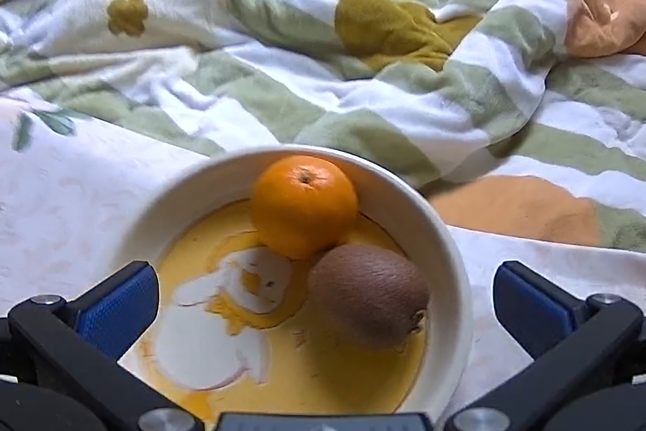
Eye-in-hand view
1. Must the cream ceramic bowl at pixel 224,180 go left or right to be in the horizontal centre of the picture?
Right.
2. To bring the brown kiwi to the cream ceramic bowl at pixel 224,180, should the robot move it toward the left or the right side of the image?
Left.
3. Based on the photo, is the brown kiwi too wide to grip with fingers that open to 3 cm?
Yes.
